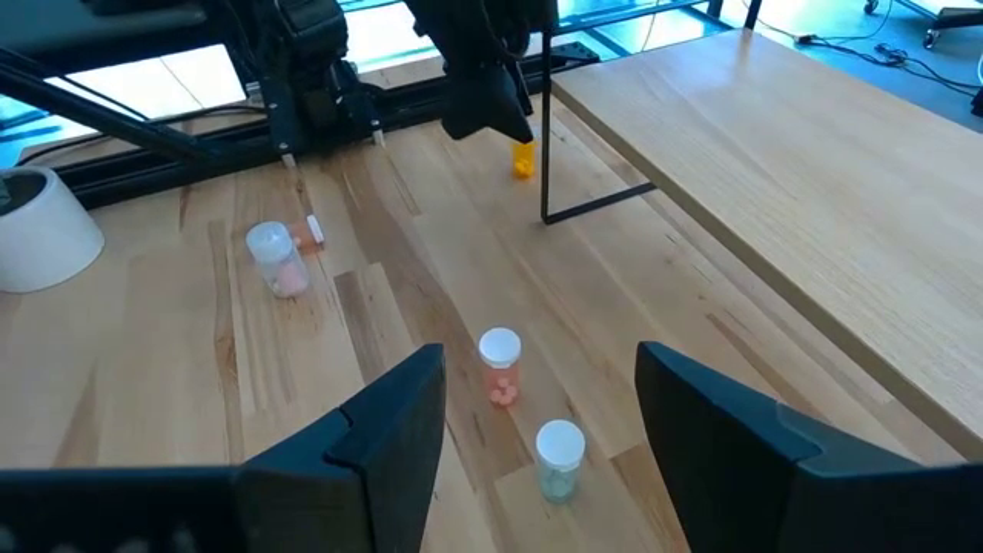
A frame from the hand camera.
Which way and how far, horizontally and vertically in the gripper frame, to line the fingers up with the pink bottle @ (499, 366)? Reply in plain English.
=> It's 1.2 centimeters to the left and 10.5 centimeters down in the gripper's frame.
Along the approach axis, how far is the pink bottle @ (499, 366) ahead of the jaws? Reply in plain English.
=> 17.6 centimeters or so.
